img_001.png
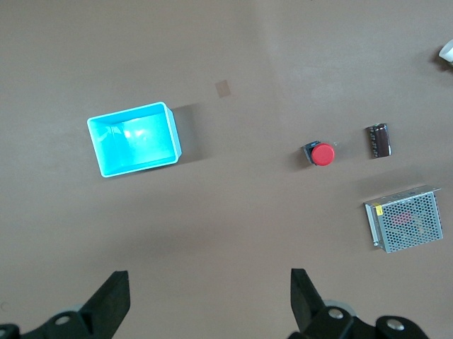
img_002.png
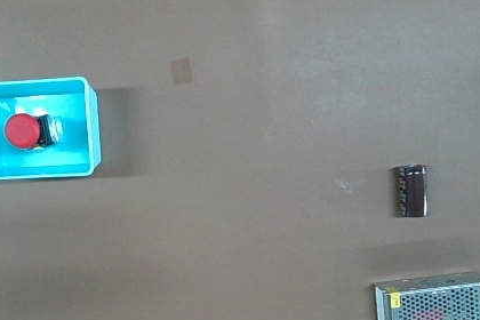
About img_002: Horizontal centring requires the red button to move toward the right.
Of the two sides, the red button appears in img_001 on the right.
